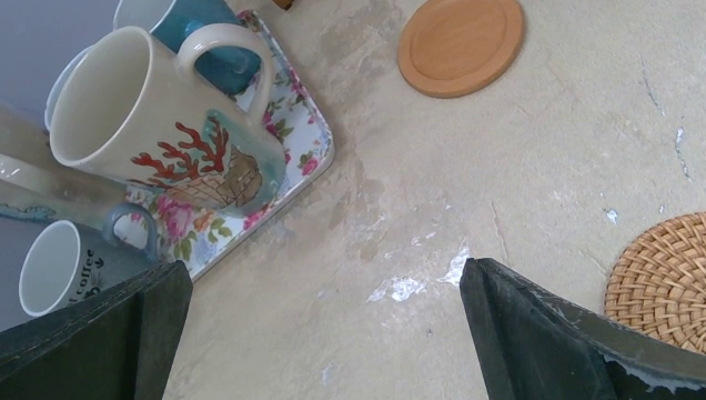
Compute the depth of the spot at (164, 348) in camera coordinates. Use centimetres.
13.0 cm
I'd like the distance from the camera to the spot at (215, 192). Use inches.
13.0 in
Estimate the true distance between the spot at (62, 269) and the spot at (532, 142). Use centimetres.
33.6 cm
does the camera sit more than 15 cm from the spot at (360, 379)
yes
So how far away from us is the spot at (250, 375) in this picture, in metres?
0.333 m
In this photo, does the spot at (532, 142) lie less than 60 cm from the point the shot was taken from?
yes
